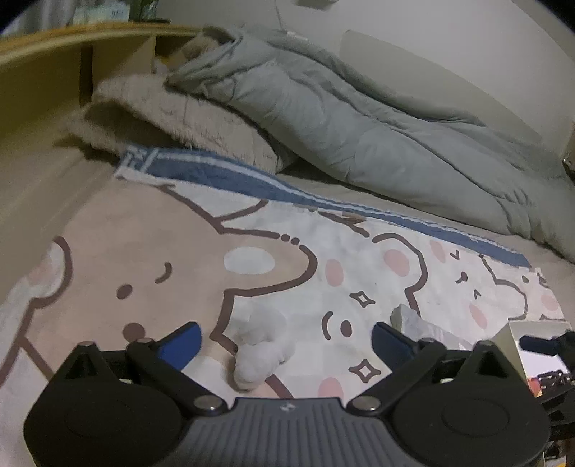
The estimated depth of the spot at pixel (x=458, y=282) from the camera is 385mm.
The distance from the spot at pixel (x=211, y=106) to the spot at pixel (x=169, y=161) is 128mm.
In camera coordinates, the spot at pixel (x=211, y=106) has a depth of 417mm.
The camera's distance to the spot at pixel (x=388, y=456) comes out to 42mm.
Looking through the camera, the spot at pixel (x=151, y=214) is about 339mm away.
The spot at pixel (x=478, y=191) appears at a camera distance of 567mm.
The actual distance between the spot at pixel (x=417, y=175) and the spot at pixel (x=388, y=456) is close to 624mm.
